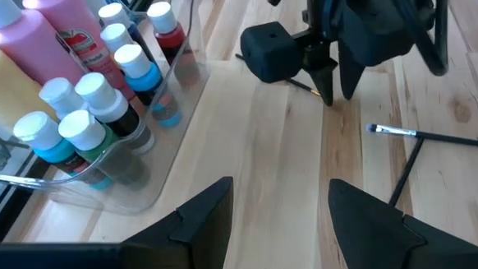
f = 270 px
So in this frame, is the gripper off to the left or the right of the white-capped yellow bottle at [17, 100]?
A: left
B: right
B: right
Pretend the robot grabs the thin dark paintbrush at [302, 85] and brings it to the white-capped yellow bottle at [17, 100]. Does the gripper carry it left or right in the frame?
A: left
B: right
A: left
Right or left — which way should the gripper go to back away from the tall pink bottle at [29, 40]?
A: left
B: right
B: right
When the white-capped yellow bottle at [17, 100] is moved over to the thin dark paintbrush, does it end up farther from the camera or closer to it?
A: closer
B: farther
B: farther
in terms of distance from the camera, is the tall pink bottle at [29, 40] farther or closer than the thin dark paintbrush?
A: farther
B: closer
B: closer
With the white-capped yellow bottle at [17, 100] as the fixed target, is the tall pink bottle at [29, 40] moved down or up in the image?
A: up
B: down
B: down
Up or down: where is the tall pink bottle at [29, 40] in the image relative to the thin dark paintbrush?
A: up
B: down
A: up
